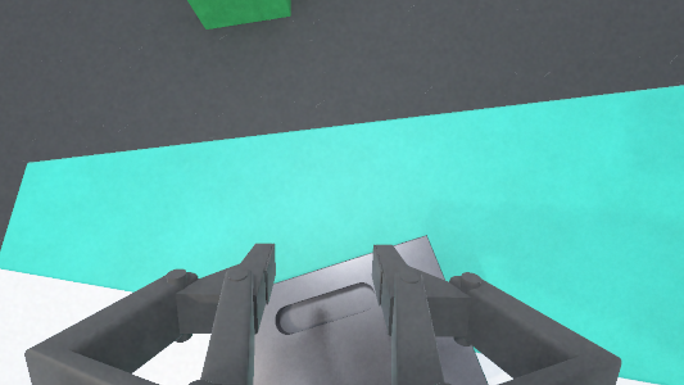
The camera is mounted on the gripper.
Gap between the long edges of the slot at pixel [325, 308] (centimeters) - 1.3 centimeters
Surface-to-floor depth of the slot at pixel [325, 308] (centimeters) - 0.8 centimeters
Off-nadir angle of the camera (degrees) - 18°
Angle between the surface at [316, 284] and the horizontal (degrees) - 0°
